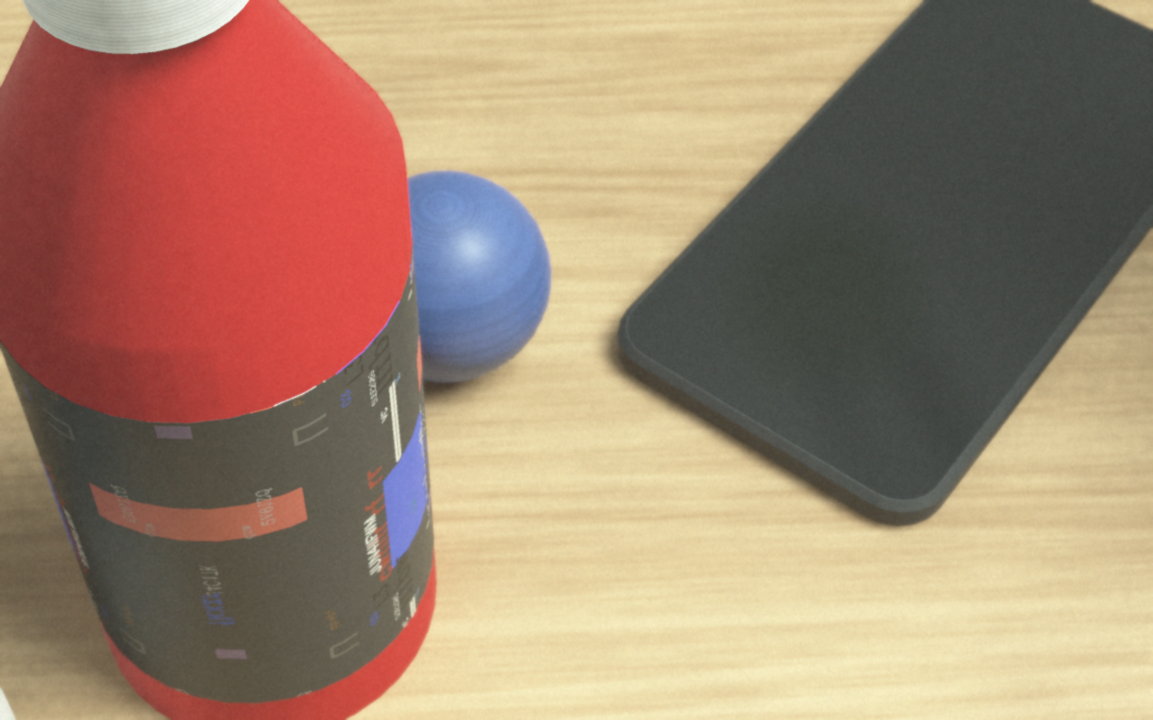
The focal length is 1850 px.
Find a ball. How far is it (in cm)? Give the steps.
Pixel: (474, 274)
Edges: (475, 176), (490, 372)
Size in the image = √((490 - 475)² + (372 - 176)²) = 197 px
Physical size ≈ 3.9 cm
Distance = focal length × physical size / size in the image = 1850 × 3.9 / 197 = 36.6 cm
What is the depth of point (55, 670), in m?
0.343
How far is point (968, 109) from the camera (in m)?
0.427
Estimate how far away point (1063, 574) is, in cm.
36.1
